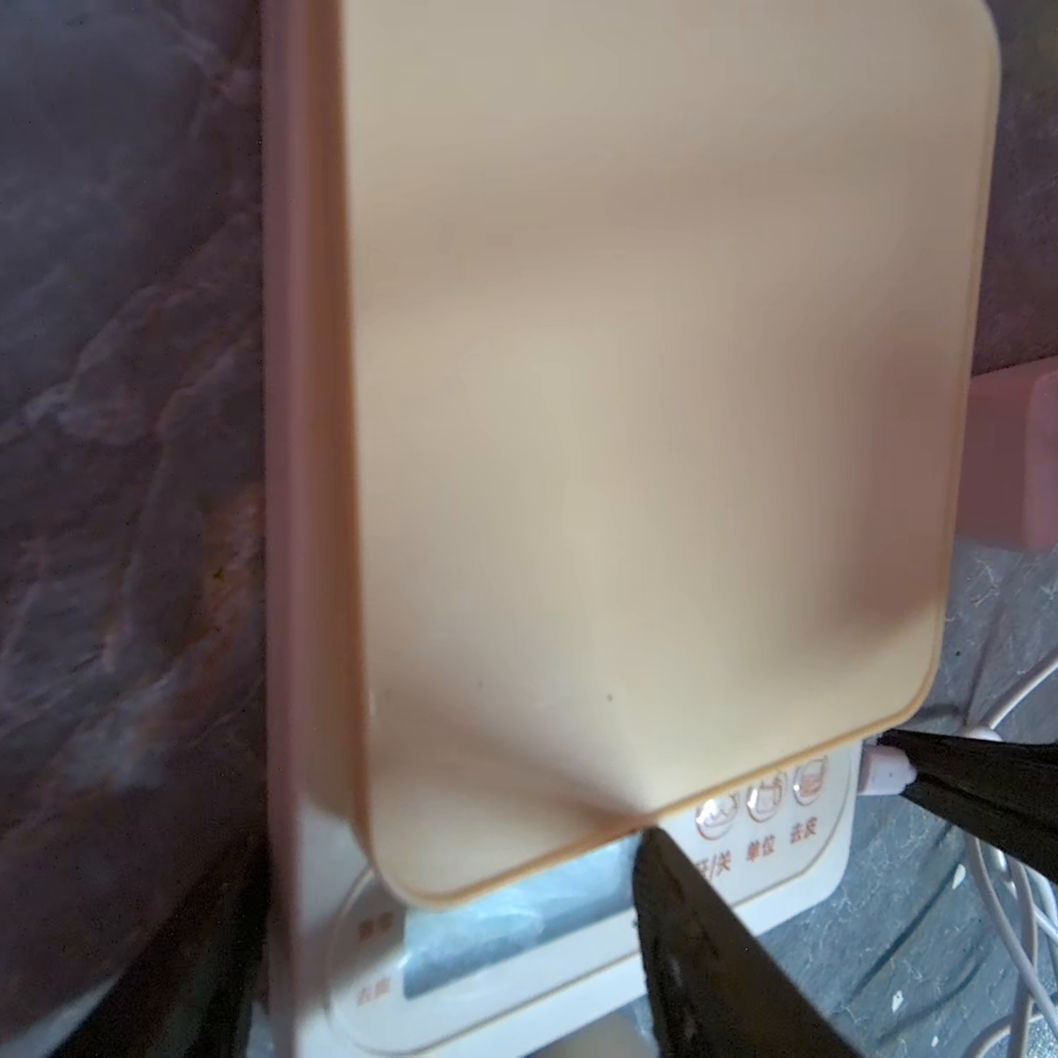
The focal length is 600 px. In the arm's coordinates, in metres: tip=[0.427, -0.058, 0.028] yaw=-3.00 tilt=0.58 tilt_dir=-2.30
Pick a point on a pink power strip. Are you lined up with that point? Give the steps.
Pink power strip: at (1047, 406)
Where the gripper would land: (450, 861)
Offset right in the picture: about 0.167 m
Offset up in the picture: about 0.071 m
Picture right, in the arm's axes = (cos(yaw), sin(yaw)) = (cos(-3.00), sin(-3.00)) = (-0.990, -0.141)
Picture up, in the arm's axes = (-sin(yaw), cos(yaw)) = (0.141, -0.990)
Move = offset right * picture right + offset up * picture up = 0.167 * (-0.990, -0.141) + 0.071 * (0.141, -0.990) = (-0.155, -0.094) m
New position = tip + move = (0.427, -0.058) + (-0.155, -0.094) = (0.272, -0.152) m
Distance to move = sqrt((-0.155)^2 + (-0.094)^2) = 0.181 m
Lined up (within 0.02 m)? 0.181 >= 0.02, so no
